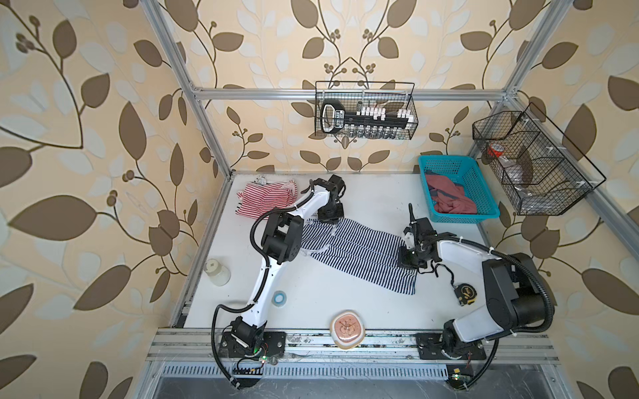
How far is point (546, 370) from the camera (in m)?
0.724
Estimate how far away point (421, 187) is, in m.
1.150
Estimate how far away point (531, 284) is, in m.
0.466
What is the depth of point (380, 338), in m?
0.774
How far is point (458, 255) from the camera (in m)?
0.598
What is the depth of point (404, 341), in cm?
76.8
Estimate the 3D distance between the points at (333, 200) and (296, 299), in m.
0.368
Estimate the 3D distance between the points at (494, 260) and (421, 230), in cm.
27.5
